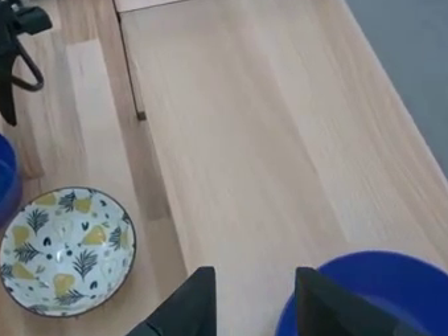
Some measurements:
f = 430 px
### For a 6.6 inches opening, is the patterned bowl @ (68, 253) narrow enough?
yes

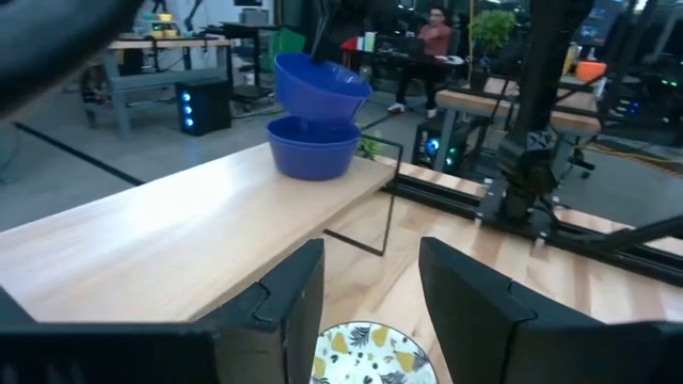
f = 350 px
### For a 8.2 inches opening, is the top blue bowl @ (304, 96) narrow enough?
yes

